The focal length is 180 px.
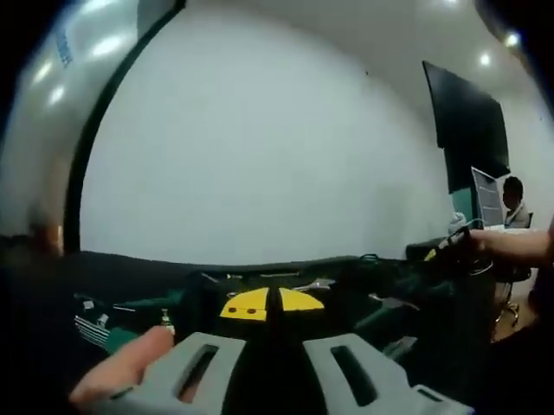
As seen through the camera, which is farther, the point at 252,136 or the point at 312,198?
the point at 312,198

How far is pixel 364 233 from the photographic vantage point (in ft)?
3.050

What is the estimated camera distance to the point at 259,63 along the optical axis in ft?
2.373

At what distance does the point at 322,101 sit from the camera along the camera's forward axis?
0.876 m

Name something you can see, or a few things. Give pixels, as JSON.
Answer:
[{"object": "black table", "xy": [35, 277]}, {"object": "forearm", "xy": [515, 245]}, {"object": "open toolbox", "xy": [112, 321]}]

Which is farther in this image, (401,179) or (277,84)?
(401,179)

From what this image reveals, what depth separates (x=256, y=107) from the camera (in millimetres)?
700

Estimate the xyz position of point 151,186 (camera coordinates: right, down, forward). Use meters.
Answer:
(-0.435, -0.073, 0.505)

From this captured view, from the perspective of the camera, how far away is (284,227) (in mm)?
716

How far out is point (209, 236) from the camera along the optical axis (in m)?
0.586

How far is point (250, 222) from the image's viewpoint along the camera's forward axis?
657 millimetres

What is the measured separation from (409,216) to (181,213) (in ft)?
4.910

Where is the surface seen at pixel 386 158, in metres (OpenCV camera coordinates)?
(0.733, -0.341, 1.089)

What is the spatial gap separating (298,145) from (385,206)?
696mm

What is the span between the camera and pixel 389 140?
1.135 meters

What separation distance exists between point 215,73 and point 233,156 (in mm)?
433

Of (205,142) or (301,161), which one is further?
(301,161)

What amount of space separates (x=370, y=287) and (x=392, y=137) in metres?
1.335
